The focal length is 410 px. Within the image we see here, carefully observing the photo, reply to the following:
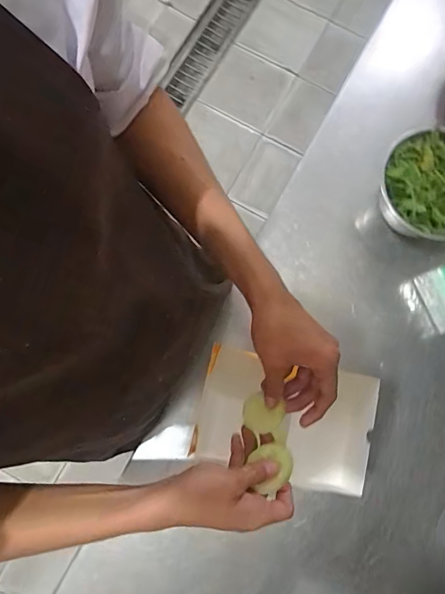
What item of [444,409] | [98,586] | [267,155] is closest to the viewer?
[98,586]

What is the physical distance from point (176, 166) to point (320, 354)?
22.4cm

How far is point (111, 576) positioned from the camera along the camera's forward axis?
1.850 ft

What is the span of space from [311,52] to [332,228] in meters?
1.36

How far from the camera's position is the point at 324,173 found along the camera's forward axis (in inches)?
26.91

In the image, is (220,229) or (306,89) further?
(306,89)

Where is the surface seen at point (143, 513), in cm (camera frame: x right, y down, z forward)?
(-6.6, 18.4, 35.2)

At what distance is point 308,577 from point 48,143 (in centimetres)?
61.7

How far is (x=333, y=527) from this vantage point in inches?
22.41

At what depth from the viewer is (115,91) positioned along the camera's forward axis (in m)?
0.34

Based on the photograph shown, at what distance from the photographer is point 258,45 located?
66.10 inches

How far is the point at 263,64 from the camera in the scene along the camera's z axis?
5.460ft

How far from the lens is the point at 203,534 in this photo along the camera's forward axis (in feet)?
1.90

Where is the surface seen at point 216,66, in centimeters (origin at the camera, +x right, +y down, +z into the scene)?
(-2.0, -95.0, 168.6)

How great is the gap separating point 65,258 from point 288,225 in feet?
1.54

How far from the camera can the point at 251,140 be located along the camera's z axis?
64.07 inches

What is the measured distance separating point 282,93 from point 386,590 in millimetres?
1632

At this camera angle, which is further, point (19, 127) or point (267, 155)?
point (267, 155)

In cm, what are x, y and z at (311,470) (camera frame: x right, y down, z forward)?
(12.3, 23.7, 55.7)

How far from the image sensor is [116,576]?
56.4cm

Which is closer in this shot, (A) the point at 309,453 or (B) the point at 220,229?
(B) the point at 220,229

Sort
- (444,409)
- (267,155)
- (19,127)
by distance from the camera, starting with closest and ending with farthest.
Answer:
(19,127), (444,409), (267,155)
